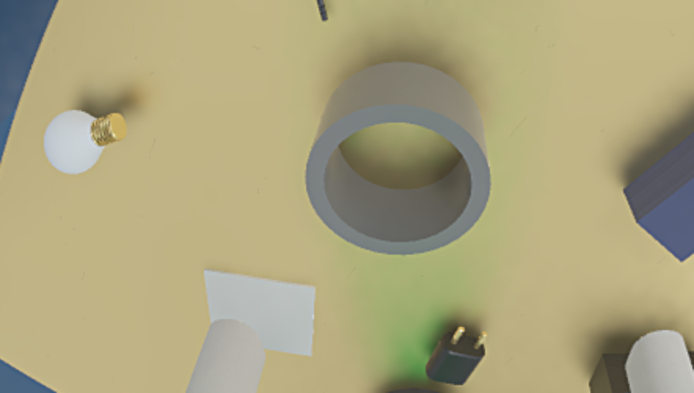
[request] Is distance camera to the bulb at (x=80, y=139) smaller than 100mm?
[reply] No.
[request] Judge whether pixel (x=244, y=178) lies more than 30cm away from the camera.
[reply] Yes.
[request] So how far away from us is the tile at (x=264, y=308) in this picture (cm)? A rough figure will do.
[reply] 43
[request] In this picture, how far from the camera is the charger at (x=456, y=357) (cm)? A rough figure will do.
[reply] 42
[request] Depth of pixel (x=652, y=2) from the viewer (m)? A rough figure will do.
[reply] 0.26
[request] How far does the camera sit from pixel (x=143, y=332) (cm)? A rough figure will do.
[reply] 48
